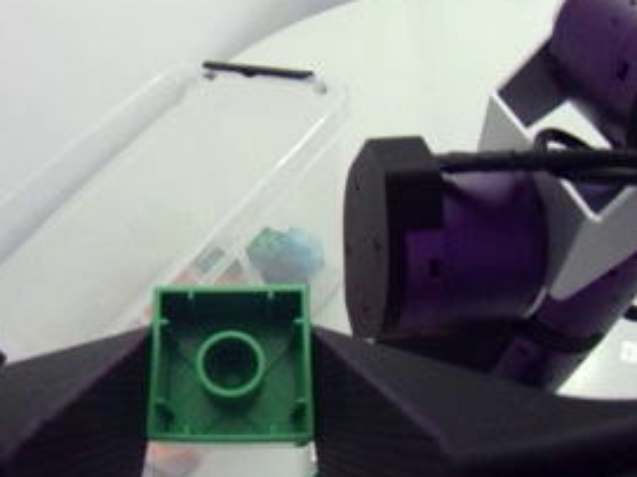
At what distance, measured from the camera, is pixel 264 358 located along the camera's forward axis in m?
0.099

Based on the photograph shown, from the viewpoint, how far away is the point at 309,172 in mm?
347

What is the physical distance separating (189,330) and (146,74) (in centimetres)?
69.8

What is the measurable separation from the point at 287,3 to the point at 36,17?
0.534 m

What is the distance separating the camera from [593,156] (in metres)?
0.119

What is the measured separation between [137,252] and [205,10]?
20.11 inches

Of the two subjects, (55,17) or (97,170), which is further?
(55,17)

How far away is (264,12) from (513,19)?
44.2 cm

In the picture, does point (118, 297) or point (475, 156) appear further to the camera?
point (118, 297)

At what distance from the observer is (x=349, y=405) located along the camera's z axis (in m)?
0.076

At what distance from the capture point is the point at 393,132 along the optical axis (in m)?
0.621

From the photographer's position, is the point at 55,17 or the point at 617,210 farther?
the point at 55,17

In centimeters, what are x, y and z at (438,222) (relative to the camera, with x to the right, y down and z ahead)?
(3.2, -0.4, 14.1)

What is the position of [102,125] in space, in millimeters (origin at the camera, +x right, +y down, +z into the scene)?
(-169, -89, 389)

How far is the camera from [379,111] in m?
0.641

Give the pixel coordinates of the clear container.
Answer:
[78,170]

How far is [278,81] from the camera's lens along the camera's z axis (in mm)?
377

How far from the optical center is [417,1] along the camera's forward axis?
871mm
